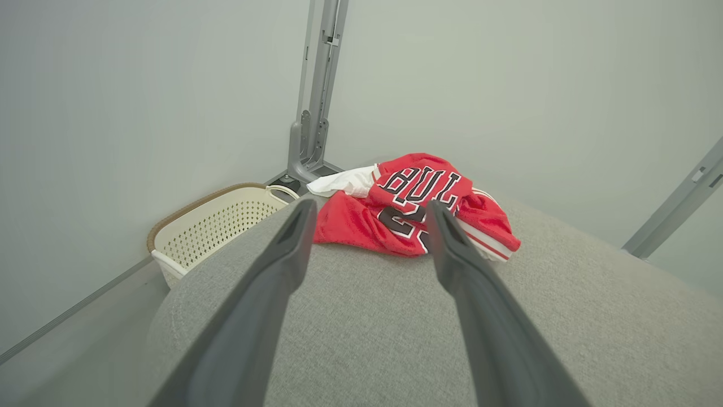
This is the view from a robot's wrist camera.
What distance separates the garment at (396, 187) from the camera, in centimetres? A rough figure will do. 31
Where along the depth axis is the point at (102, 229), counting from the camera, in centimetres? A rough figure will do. 44
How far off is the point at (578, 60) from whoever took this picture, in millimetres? 561
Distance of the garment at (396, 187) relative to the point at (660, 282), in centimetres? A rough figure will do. 38
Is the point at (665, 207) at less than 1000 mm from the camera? yep
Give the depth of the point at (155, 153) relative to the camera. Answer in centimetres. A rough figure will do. 46
